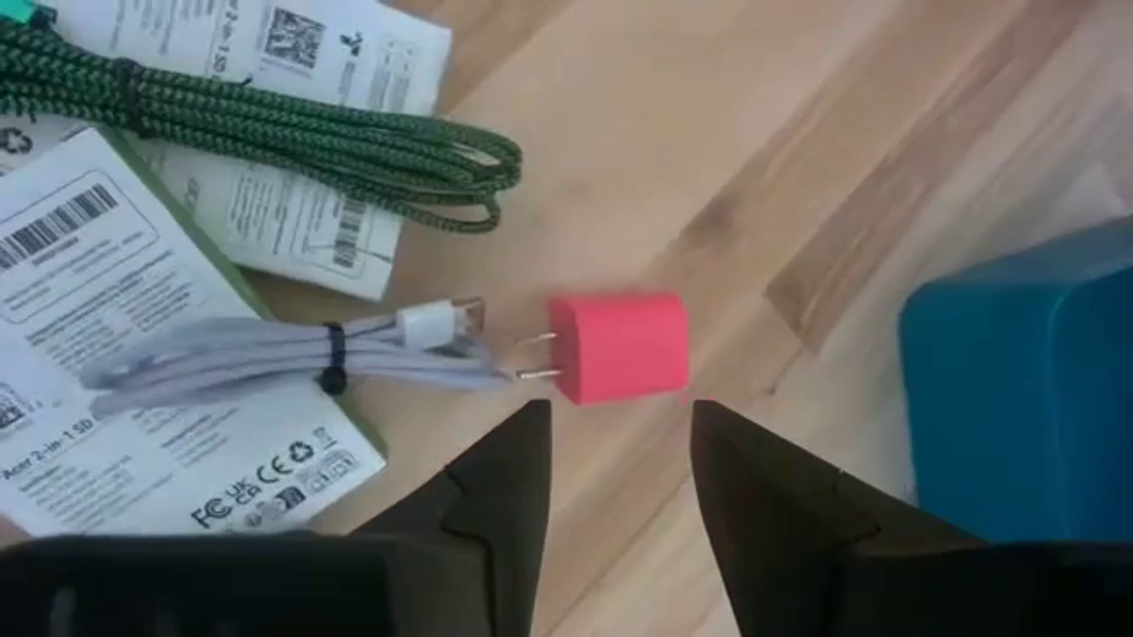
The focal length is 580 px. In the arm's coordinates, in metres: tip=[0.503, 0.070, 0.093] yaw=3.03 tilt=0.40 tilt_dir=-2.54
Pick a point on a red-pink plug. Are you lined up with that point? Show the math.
Red-pink plug: at (616, 345)
Spot straight below the gripper: (512, 346)
Offset right in the picture ≈ 0.026 m
Offset up in the picture ≈ 0.004 m
Picture right, in the arm's axes = (cos(yaw), sin(yaw)) = (cos(3.03), sin(3.03)) = (-0.994, 0.111)
Picture up, in the arm's axes = (-sin(yaw), cos(yaw)) = (-0.111, -0.994)
Move = offset right × picture right + offset up × picture up = 0.026 × (-0.994, 0.111) + 0.004 × (-0.111, -0.994) = (-0.026, -0.001) m
New position = tip + move = (0.503, 0.070) + (-0.026, -0.001) = (0.477, 0.069) m
Distance to move = √((-0.026)² + (-0.001)²) = 0.026 m
Lined up (within 0.02 m)? 0.026 ≥ 0.02, so no
